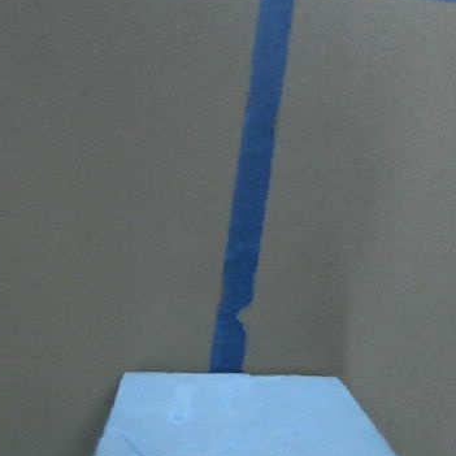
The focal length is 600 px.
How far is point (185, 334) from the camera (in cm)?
17.4
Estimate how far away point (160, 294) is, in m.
0.174
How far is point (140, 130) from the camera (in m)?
0.172
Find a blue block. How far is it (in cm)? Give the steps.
Location: (189, 437)
Opposite edges: (103, 437), (382, 437)
Size in pixels = 382 - 103 = 279 px
Real size: about 5.9 cm
Depth = focal length * real size / size in pixels = 600 * 5.9 / 279 = 12.7 cm
